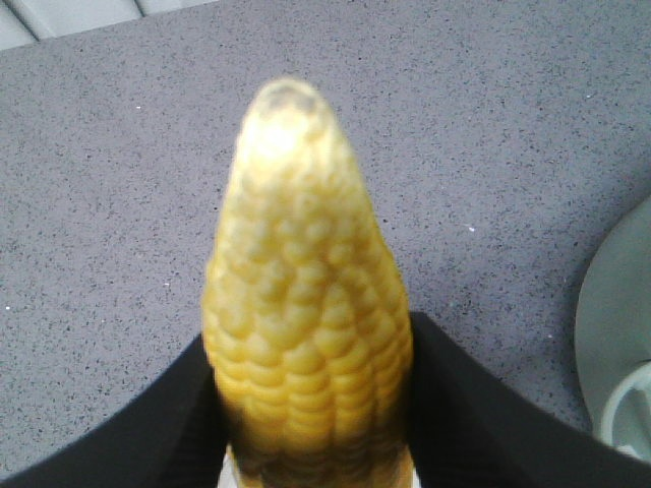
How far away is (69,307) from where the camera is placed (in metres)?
0.409

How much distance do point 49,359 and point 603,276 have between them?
1.278 feet

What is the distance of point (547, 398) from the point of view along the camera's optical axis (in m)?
0.324

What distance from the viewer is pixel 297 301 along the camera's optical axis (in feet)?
0.259

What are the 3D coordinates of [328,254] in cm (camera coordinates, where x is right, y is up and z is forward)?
(0.2, -0.5, 7.8)

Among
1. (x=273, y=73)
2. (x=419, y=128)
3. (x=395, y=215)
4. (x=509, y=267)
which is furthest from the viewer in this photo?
(x=273, y=73)

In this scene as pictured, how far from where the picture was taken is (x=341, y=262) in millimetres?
80

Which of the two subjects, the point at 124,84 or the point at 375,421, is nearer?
the point at 375,421

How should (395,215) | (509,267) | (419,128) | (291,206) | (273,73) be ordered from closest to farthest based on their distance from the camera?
(291,206), (509,267), (395,215), (419,128), (273,73)

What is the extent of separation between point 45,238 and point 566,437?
457mm

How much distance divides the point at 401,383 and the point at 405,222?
12.09 inches

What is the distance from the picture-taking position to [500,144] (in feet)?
1.316

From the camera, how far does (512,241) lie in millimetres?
368

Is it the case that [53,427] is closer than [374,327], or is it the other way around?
[374,327]

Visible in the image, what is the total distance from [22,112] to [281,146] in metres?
0.525

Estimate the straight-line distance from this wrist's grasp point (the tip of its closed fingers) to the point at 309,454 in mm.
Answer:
32

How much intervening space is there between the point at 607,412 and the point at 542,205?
0.196 m

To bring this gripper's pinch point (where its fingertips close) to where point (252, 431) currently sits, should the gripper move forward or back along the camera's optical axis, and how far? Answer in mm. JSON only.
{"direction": "back", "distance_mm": 28}

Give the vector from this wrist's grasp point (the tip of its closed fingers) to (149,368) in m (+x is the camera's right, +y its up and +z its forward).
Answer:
(-0.122, -0.078, 0.256)

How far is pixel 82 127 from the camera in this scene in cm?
48.3

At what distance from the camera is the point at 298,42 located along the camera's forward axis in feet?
1.578

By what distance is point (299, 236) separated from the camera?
7.7 cm

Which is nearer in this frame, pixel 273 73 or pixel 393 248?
pixel 393 248

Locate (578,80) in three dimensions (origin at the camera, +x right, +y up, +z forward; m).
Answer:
(0.216, 0.116, 0.412)

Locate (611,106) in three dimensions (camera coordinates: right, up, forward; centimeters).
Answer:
(23.5, 9.2, 39.7)

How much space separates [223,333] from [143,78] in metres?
0.465

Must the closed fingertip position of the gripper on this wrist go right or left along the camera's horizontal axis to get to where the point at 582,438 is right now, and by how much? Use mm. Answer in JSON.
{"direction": "right", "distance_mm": 36}
